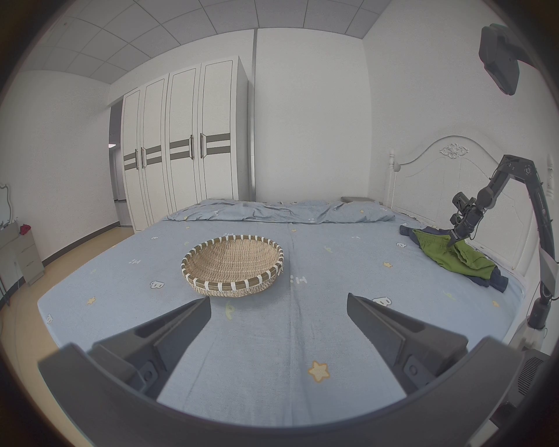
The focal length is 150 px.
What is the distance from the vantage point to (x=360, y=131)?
1.619 m

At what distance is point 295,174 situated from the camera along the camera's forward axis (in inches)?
71.79

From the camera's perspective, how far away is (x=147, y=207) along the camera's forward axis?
1429 millimetres

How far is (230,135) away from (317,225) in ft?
3.658

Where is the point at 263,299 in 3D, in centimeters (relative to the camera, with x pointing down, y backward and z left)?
(18.1, -33.7, 3.6)

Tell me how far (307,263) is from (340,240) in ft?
0.860

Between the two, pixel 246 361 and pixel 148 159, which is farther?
pixel 148 159

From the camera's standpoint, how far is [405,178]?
1.078 m

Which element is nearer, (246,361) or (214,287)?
(246,361)

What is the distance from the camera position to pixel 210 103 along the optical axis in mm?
1111

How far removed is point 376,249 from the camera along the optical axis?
1.834 ft

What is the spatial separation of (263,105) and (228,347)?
84.12 inches

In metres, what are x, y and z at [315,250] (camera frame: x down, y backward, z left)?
(0.104, -0.569, -0.140)

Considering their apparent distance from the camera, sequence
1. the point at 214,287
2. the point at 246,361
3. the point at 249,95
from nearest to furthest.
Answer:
the point at 246,361 → the point at 214,287 → the point at 249,95

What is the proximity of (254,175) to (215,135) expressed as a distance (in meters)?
0.715

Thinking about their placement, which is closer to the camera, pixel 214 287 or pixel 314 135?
pixel 214 287

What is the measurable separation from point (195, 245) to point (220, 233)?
15.2cm

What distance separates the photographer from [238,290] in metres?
0.277

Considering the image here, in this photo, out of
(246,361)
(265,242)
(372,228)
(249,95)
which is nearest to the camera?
(246,361)

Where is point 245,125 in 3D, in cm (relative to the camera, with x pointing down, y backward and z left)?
(-111.9, -152.3, 38.7)

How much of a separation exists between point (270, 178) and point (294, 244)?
4.609 ft

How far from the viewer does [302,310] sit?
306mm

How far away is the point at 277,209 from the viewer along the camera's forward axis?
3.137ft
